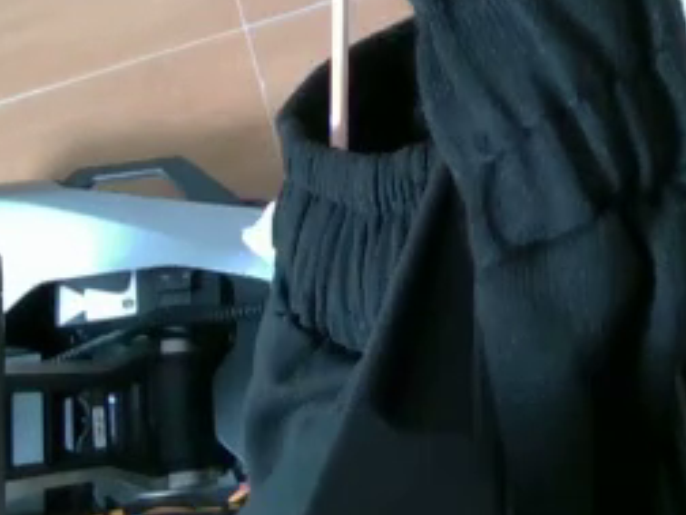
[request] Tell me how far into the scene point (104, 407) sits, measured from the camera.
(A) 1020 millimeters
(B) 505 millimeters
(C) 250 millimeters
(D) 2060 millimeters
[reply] A
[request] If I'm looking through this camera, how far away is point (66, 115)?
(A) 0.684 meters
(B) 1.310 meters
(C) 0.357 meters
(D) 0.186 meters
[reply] B
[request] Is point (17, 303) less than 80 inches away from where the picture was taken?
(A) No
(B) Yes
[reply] B
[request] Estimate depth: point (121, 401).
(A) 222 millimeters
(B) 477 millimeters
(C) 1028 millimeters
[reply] C
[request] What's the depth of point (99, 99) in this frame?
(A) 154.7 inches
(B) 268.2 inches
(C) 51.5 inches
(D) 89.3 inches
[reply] C
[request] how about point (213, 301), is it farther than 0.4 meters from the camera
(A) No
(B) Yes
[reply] B
